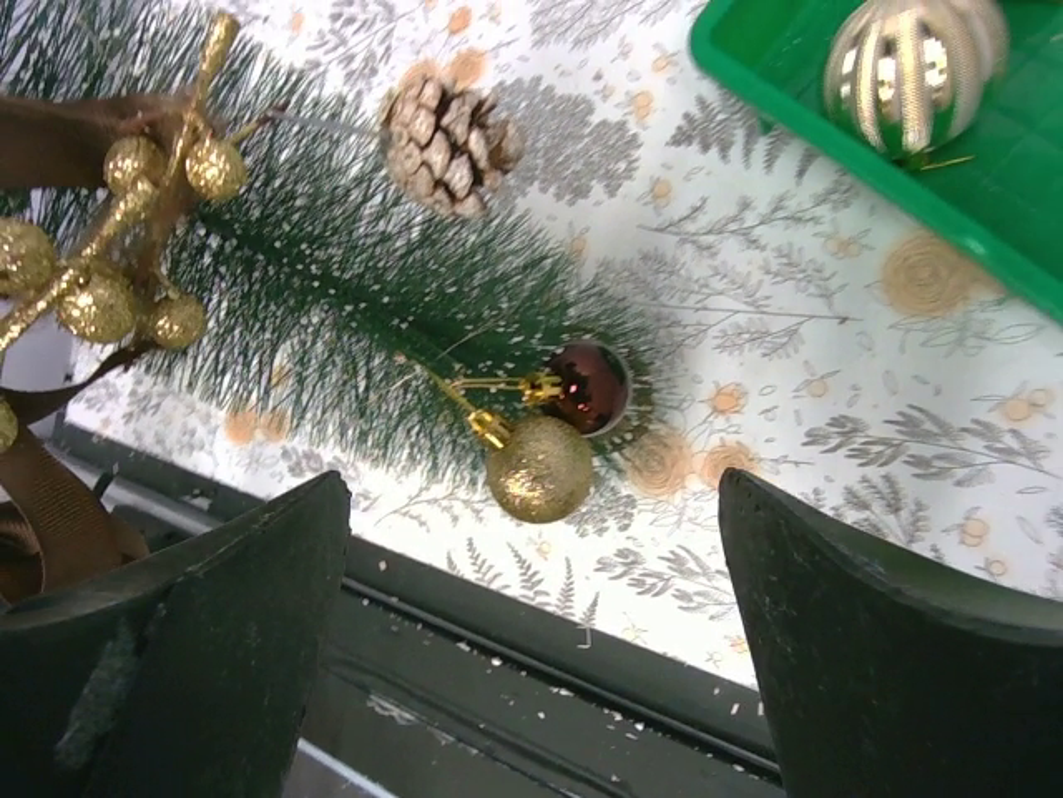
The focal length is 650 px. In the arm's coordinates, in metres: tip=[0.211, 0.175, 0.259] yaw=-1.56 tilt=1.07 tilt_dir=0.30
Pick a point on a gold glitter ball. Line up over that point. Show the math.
Gold glitter ball: at (540, 477)
Spot straight below the gripper: (738, 489)
Gap right in the image ≈ -0.029 m
Gap up in the image ≈ 0.004 m
Image right, in the arm's axes = (cos(yaw), sin(yaw)) = (cos(-1.56), sin(-1.56)) = (0.011, -1.000)
Image up, in the arm's axes = (-sin(yaw), cos(yaw)) = (1.000, 0.011)
Move = gap right · image right + gap up · image up = -0.029 · (0.011, -1.000) + 0.004 · (1.000, 0.011) = (0.004, 0.029) m
New position = tip + move = (0.211, 0.175) + (0.004, 0.029) = (0.215, 0.204) m
Distance to move = √(0.004² + 0.029²) = 0.029 m
Lined up already (within 0.02 m)? 0.029 ≥ 0.02, so no
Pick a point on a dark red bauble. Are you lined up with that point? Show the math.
Dark red bauble: at (595, 378)
Spot straight below the gripper: (738, 489)
Gap right in the image ≈ -0.017 m
Gap up in the image ≈ 0.039 m
Image right, in the arm's axes = (cos(yaw), sin(yaw)) = (cos(-1.56), sin(-1.56)) = (0.011, -1.000)
Image up, in the arm's axes = (-sin(yaw), cos(yaw)) = (1.000, 0.011)
Move = gap right · image right + gap up · image up = -0.017 · (0.011, -1.000) + 0.039 · (1.000, 0.011) = (0.039, 0.017) m
New position = tip + move = (0.211, 0.175) + (0.039, 0.017) = (0.250, 0.192) m
Distance to move = √(0.039² + 0.017²) = 0.043 m
Lined up (within 0.02 m)? 0.043 ≥ 0.02, so no
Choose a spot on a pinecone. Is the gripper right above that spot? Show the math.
Pinecone: at (449, 157)
Spot straight below the gripper: (738, 489)
Gap right in the image ≈ -0.026 m
Gap up in the image ≈ 0.089 m
Image right, in the arm's axes = (cos(yaw), sin(yaw)) = (cos(-1.56), sin(-1.56)) = (0.011, -1.000)
Image up, in the arm's axes = (-sin(yaw), cos(yaw)) = (1.000, 0.011)
Move = gap right · image right + gap up · image up = -0.026 · (0.011, -1.000) + 0.089 · (1.000, 0.011) = (0.089, 0.027) m
New position = tip + move = (0.211, 0.175) + (0.089, 0.027) = (0.300, 0.202) m
Distance to move = √(0.089² + 0.027²) = 0.093 m
Lined up (within 0.02 m)? 0.093 ≥ 0.02, so no
